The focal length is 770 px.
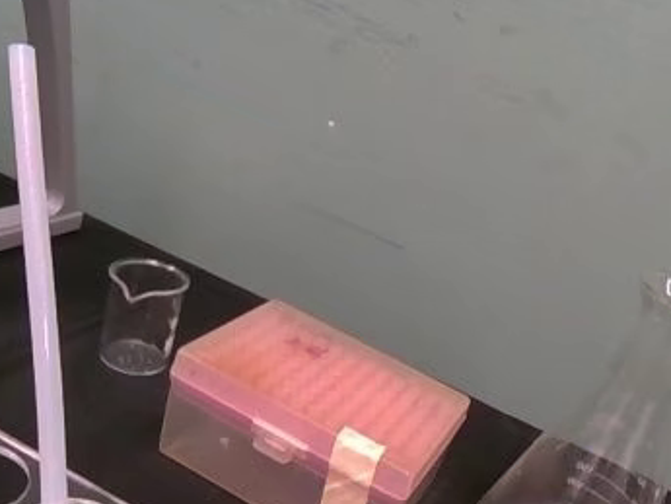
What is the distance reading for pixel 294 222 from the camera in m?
0.799

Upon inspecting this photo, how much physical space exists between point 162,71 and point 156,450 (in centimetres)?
54.9

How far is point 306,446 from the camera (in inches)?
12.29

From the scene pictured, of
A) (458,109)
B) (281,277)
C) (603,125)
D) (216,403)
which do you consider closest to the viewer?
(216,403)

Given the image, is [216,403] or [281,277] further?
[281,277]

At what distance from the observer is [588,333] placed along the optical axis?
2.277ft

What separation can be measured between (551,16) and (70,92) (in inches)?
15.36

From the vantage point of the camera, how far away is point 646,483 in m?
0.303

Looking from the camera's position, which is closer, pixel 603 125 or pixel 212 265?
pixel 603 125

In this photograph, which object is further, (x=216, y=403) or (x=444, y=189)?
(x=444, y=189)

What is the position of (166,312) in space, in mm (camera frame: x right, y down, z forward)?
(-84, 31, 393)

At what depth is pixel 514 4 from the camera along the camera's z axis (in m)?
0.656

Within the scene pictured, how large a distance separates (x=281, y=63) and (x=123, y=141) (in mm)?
213

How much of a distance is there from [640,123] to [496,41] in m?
0.143

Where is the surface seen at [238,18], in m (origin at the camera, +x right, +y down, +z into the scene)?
(-0.092, -0.224, 0.771)

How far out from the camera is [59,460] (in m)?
0.210

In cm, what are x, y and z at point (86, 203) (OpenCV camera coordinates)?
(-27.9, -5.3, 90.5)

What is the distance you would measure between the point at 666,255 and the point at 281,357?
43.0 cm

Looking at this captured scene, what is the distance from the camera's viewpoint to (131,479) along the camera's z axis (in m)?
0.338

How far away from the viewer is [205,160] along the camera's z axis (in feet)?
2.712

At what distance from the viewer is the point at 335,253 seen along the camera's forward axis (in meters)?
0.788

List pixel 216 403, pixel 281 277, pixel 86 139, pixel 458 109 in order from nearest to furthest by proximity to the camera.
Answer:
pixel 216 403 → pixel 458 109 → pixel 281 277 → pixel 86 139

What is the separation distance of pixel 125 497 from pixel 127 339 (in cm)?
9.2
